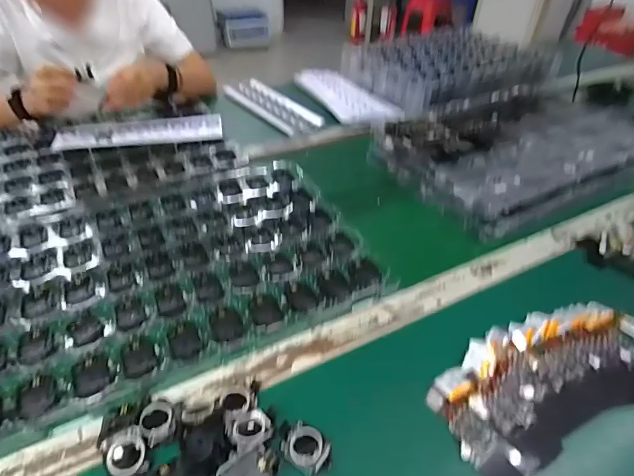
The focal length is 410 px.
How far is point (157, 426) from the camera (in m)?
0.370
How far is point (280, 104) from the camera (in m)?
0.936
